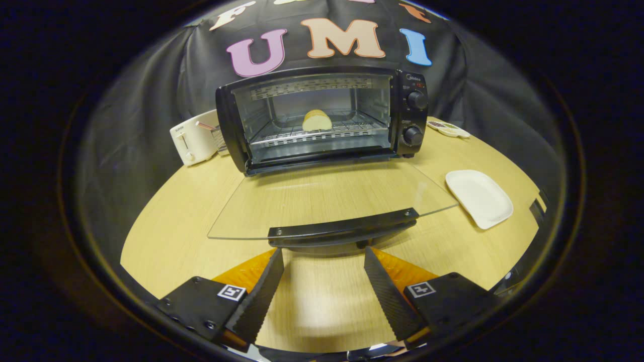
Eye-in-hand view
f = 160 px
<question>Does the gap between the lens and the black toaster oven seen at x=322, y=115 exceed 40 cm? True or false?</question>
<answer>False.</answer>
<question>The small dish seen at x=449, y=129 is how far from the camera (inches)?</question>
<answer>18 in.</answer>
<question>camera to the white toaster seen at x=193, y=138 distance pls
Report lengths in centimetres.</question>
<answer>35 cm.</answer>
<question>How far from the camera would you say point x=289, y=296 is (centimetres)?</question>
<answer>12 cm.</answer>
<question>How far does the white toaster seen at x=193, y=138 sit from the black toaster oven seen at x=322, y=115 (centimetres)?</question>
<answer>40 cm.</answer>
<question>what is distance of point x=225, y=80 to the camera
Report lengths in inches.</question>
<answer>20 in.</answer>
